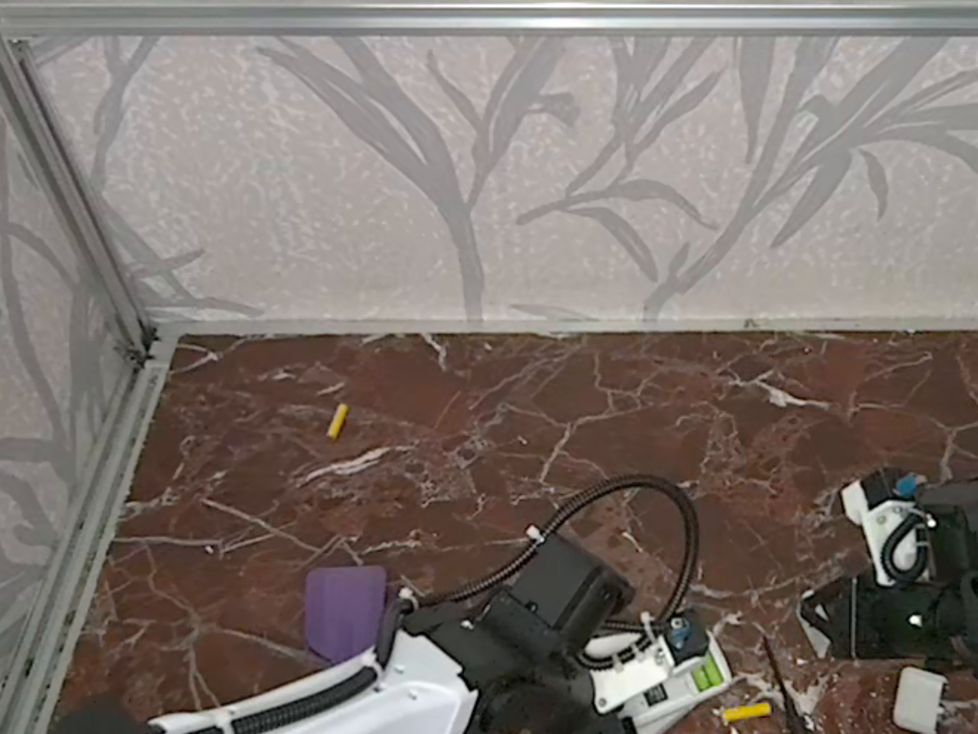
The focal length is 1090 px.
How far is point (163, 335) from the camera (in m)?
1.283
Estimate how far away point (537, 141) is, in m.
1.106
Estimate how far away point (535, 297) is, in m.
1.262
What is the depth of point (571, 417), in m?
1.169
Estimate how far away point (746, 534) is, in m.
1.073
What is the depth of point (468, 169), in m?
1.128
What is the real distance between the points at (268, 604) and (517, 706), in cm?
46.7
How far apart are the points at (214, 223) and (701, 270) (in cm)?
53.6
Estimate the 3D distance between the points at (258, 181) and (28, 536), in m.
0.424
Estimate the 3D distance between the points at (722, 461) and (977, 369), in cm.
32.3
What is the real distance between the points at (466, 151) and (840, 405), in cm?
48.1
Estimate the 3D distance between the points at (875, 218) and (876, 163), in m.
0.074
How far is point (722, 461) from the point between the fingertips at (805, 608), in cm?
23.9
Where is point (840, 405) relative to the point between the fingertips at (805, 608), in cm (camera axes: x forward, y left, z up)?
26.0, -8.6, 17.7
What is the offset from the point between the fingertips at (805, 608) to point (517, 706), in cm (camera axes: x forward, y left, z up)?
-28.3, 22.1, -1.0
